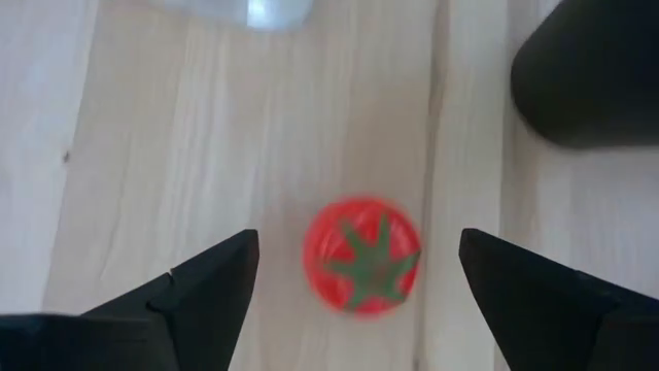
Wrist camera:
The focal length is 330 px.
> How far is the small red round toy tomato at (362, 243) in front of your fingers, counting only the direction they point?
Approx. 0.9 inches.
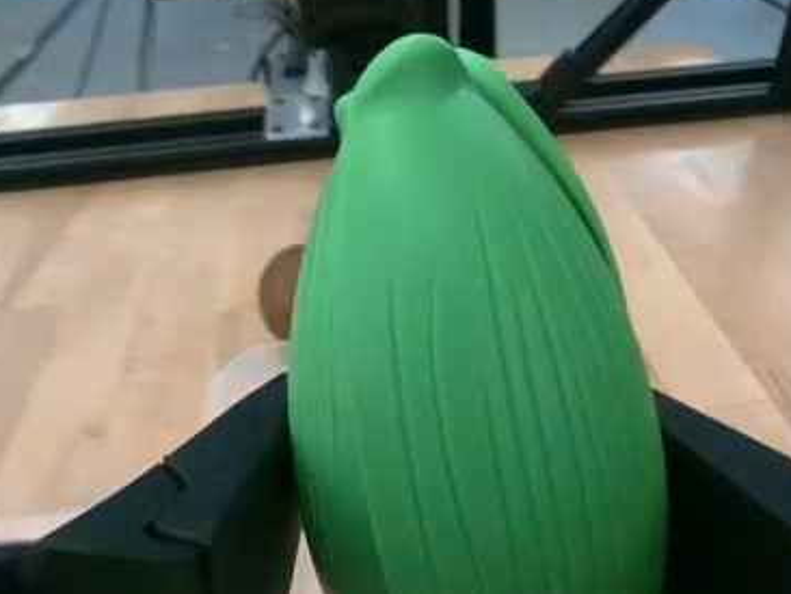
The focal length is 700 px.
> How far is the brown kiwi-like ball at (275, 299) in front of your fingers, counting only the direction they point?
Approx. 9.7 inches.
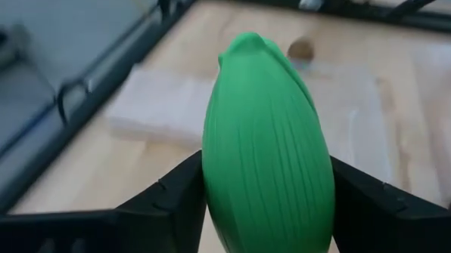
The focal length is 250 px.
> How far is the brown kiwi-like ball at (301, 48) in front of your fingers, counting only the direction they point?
Approx. 15.3 inches.
